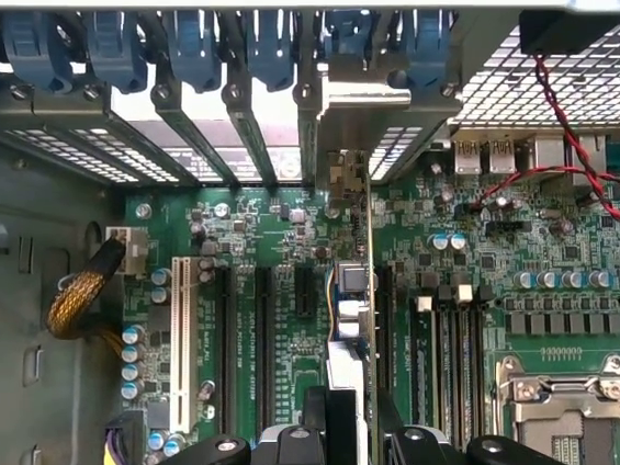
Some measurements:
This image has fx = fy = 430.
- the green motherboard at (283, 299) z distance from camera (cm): 23
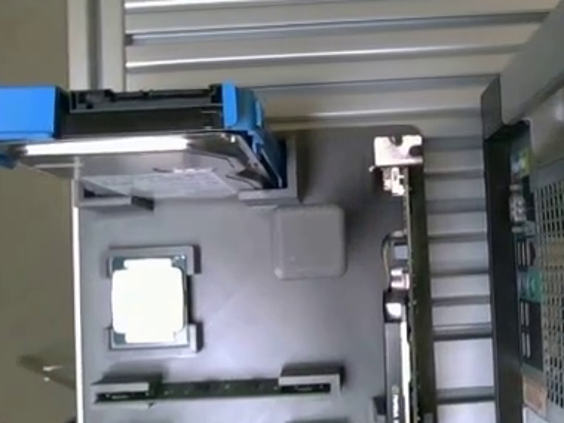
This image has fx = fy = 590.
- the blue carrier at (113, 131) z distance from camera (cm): 22
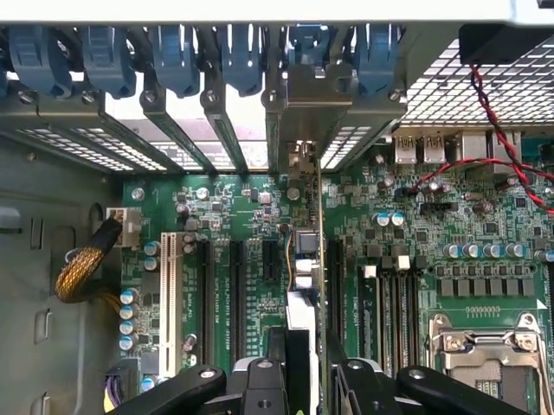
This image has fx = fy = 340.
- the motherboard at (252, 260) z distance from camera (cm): 22
